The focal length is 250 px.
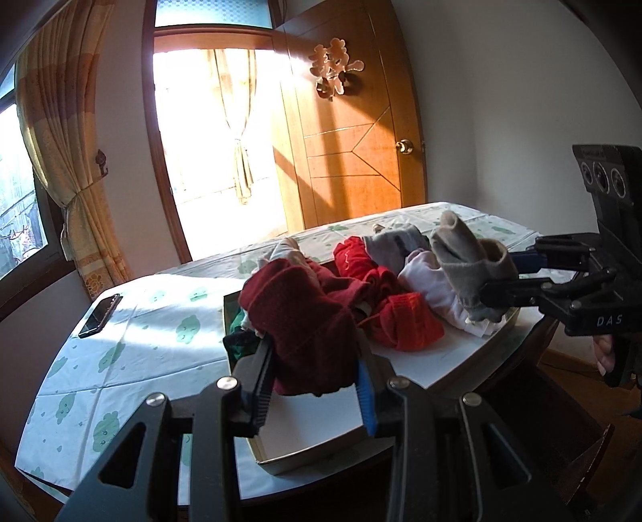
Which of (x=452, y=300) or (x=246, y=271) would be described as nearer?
(x=452, y=300)

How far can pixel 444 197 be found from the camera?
3.021 feet

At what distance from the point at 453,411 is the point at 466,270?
93 mm

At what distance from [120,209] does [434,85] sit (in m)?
1.421

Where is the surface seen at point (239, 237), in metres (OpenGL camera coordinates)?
(-0.912, 0.461, -2.887)

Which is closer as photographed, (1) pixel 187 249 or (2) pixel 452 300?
(2) pixel 452 300

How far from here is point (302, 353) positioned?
9.3cm

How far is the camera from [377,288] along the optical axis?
0.261 meters

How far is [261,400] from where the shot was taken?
0.076 m

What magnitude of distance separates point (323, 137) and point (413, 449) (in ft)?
4.303

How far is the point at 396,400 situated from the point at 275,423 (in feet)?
0.492

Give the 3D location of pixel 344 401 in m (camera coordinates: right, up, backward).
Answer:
(0.026, -0.110, -0.193)

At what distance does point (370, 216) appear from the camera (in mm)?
689

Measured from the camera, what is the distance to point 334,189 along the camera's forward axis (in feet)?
4.073

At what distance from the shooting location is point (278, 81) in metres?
1.118

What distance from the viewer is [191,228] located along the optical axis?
8.042 ft

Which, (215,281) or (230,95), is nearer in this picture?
(215,281)

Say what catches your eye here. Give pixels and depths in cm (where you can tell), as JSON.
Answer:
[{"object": "tan roll", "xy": [470, 265], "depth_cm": 12.6}, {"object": "dark red knit roll", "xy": [305, 325], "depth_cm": 9.7}, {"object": "shallow box", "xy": [321, 454], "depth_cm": 14.2}, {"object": "phone", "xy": [100, 315]}, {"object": "table", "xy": [120, 341], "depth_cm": 30.4}]
